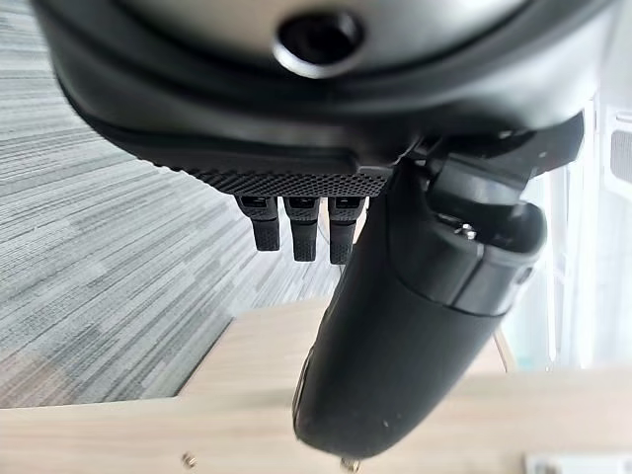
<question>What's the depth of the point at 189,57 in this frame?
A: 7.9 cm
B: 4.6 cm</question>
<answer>B</answer>
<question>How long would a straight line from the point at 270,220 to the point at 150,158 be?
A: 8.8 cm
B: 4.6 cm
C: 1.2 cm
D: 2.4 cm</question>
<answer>A</answer>
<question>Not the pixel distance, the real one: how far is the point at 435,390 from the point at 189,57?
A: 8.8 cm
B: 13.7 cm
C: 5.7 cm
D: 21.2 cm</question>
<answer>A</answer>
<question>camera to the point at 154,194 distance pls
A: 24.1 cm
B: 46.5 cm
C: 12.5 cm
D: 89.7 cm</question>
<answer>D</answer>
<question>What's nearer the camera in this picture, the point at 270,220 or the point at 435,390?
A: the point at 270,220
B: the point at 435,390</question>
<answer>B</answer>
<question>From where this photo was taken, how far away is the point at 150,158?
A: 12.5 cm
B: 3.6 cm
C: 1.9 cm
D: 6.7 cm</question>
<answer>D</answer>
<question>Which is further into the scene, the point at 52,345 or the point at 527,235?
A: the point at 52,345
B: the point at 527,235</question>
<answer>A</answer>
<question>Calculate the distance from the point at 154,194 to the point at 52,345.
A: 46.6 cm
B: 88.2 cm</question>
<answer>A</answer>
